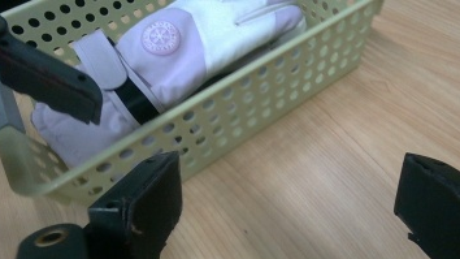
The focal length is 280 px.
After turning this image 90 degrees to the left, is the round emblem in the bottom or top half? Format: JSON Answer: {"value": "bottom"}
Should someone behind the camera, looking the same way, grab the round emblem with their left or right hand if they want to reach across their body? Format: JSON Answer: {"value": "right"}
